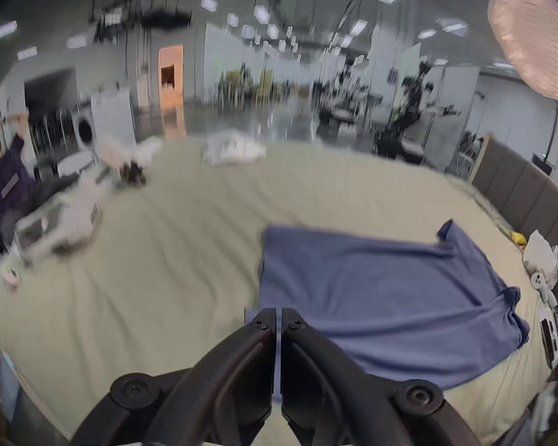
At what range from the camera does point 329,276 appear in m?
0.32

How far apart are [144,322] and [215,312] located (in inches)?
4.32

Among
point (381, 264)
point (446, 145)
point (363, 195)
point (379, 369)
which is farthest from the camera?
point (446, 145)

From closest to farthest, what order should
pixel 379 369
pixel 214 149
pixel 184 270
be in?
pixel 379 369
pixel 184 270
pixel 214 149

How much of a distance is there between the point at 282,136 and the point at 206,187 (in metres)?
2.59

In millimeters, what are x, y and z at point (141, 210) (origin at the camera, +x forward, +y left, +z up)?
(417, 335, 30)

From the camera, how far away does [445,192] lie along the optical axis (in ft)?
2.26

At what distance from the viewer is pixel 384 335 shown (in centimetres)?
24.0

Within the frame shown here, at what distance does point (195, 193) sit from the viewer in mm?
487

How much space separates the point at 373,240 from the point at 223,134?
25.85 inches

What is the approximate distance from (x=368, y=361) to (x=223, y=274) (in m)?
0.25

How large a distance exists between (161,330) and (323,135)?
3.34m

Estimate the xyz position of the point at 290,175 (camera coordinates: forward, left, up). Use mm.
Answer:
(609, -36, 146)

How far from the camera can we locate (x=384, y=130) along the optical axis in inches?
90.69

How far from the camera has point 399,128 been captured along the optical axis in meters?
2.16

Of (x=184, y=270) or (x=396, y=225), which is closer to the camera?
(x=184, y=270)

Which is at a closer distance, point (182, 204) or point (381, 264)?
point (381, 264)

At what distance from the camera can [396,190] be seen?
618mm

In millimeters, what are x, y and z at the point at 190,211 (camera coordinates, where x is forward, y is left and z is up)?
(430, 201, 27)

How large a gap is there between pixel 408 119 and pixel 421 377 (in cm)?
284.0

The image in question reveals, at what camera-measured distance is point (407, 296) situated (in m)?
0.29

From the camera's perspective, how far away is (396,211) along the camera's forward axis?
512 mm
